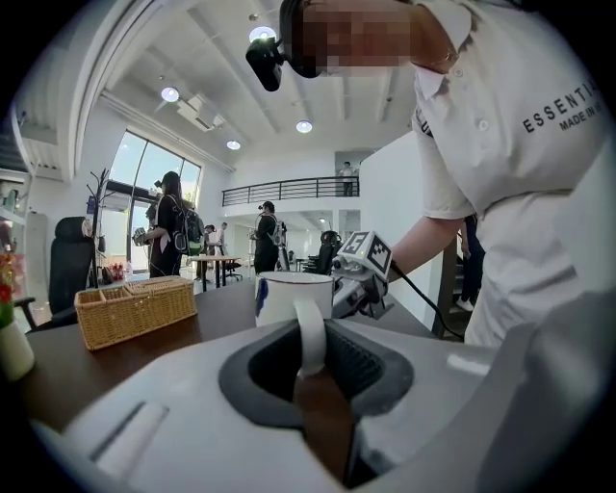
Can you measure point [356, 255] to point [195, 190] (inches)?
264.4 inches
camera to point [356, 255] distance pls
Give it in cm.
23.0 centimetres
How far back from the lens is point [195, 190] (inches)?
182.0 inches
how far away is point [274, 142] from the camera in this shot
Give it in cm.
517.0 centimetres
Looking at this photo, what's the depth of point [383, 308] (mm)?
251 millimetres
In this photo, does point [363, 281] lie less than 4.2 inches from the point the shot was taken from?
No
